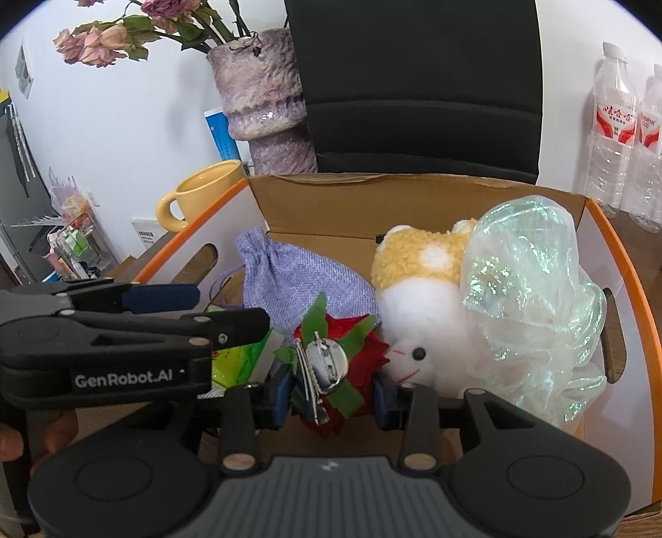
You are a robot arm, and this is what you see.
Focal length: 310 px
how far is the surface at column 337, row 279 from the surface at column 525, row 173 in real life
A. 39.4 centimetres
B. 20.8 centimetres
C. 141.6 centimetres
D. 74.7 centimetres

B

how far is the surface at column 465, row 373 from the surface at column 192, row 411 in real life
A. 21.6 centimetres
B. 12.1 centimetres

B

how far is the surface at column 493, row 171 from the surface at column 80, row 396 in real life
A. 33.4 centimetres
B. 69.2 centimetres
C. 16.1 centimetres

A

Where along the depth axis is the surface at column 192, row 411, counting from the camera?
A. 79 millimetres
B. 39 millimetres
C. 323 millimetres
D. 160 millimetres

A

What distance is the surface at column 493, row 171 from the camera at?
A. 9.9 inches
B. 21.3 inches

A

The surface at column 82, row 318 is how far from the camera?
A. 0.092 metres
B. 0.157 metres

A

